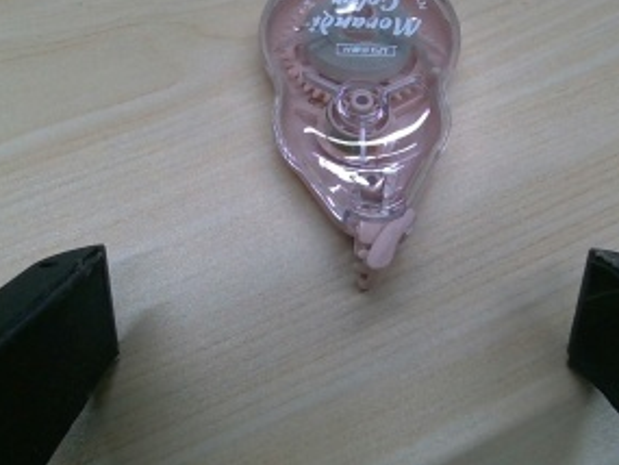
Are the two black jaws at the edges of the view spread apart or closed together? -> The two black jaws are spread apart.
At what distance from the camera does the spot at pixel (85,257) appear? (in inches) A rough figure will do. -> 3 inches
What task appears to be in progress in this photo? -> The gripper appears to be positioned to pick up a pink correction tape dispenser.
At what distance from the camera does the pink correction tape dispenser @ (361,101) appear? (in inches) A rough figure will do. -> 4 inches
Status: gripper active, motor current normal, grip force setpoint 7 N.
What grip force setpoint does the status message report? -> 7 N
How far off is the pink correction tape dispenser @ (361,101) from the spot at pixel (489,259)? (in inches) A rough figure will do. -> 2 inches
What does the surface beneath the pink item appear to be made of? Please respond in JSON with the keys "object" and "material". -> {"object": "surface", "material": "wood or wood-grain laminate"}
